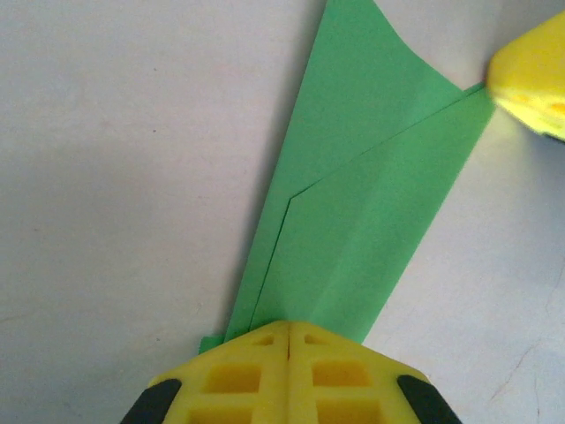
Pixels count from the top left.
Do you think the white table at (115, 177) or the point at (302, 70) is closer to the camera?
The white table at (115, 177).
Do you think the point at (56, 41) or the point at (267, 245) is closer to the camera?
The point at (56, 41).
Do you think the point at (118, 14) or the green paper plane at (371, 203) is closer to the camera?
The point at (118, 14).
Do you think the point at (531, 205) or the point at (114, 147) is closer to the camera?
The point at (114, 147).
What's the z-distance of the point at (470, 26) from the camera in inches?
5.1 inches.
